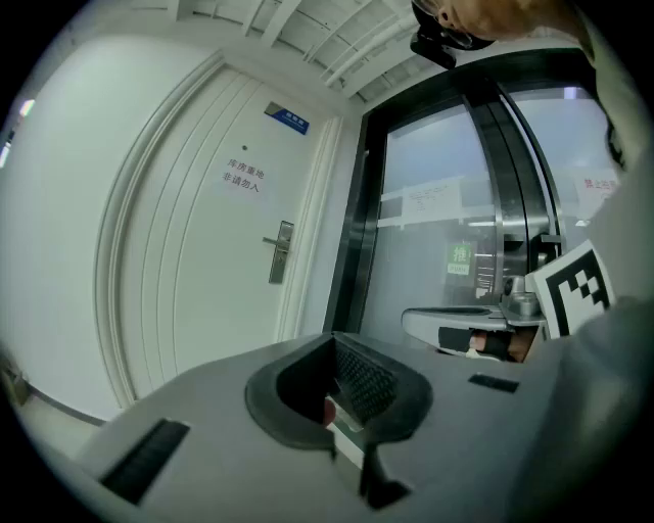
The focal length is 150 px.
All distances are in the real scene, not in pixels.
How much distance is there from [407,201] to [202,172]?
1039 millimetres

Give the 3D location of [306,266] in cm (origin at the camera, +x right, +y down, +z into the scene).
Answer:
(-11.9, 3.1, 82.2)

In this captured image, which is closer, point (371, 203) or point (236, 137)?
point (236, 137)

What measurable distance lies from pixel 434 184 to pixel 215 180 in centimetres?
107.6

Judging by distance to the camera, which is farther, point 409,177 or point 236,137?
point 409,177

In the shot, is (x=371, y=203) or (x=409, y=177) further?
(x=371, y=203)

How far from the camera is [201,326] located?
554 millimetres

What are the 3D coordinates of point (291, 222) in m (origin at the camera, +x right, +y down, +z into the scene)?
(-0.196, -0.206, 0.804)

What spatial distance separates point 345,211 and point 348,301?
1.943ft

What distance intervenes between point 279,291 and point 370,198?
2.724 feet

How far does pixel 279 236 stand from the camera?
766mm

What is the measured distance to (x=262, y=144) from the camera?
2.120ft

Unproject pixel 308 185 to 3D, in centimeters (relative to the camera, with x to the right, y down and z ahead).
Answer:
(-11.5, -43.2, 83.2)

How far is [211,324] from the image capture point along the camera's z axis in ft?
1.91

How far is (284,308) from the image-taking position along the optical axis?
77.7 cm

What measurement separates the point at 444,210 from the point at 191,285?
1.21 m

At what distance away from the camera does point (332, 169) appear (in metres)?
0.89

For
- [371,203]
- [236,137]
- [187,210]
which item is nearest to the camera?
[187,210]

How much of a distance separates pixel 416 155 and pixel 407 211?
392mm

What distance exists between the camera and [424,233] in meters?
0.70

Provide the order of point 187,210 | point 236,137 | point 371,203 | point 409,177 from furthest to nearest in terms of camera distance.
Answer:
point 371,203, point 409,177, point 236,137, point 187,210

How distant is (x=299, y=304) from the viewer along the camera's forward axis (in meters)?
0.81

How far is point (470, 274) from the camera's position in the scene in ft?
1.69
